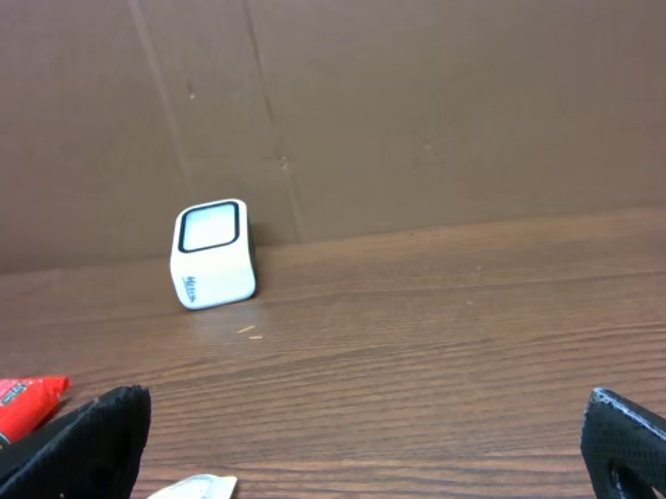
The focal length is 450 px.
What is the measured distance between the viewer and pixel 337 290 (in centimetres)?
51.6

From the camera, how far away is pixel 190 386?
0.411 meters

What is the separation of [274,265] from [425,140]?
25.8cm

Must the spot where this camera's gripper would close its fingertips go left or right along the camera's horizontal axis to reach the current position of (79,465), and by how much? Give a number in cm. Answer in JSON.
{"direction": "left", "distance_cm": 4.8}

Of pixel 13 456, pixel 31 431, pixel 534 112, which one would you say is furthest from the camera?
pixel 534 112

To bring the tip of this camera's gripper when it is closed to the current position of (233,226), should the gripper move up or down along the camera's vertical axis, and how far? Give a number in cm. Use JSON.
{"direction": "up", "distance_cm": 6.2}

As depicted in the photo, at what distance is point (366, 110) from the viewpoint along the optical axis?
1.871 feet

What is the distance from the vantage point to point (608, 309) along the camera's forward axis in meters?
0.392

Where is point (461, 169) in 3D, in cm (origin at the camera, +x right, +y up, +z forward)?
(17.0, 10.5, 58.5)

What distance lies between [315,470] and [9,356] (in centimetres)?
41.0

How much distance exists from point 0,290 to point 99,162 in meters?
0.256

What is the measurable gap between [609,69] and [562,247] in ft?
0.718

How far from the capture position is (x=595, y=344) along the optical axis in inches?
14.00

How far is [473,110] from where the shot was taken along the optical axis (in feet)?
1.808

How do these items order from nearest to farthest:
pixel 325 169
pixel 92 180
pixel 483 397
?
pixel 483 397, pixel 325 169, pixel 92 180

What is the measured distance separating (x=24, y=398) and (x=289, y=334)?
226 millimetres

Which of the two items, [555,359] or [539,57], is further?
[539,57]

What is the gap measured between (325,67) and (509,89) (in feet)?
0.748

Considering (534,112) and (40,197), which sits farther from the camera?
(40,197)

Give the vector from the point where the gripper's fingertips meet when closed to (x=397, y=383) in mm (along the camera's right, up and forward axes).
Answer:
(47, -74, 268)

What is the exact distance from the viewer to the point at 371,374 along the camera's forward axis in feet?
1.237

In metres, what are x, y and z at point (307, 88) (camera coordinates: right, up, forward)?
(-0.031, 0.204, 0.569)

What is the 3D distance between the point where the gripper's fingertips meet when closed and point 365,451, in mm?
240

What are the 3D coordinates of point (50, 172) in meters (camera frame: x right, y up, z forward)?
(-0.407, 0.111, 0.674)

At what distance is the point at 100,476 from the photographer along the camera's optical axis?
0.279ft

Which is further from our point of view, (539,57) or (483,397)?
(539,57)

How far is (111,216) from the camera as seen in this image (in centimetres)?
69.2
